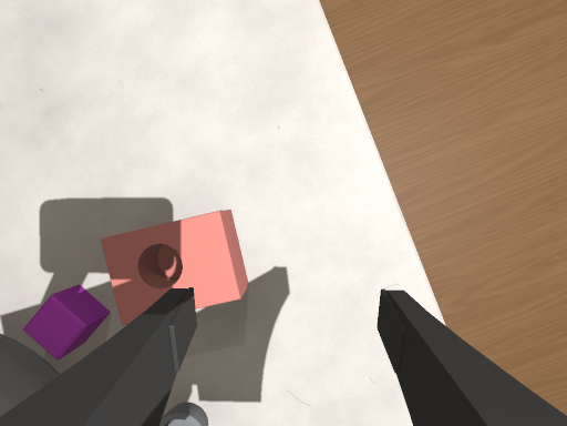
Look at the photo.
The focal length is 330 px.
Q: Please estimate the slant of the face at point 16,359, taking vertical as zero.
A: 15°
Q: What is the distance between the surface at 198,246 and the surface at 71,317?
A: 0.080 m
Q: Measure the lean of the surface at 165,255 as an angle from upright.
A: 89°
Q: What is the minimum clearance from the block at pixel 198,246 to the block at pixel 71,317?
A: 0.022 m
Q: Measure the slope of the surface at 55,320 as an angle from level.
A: 0°
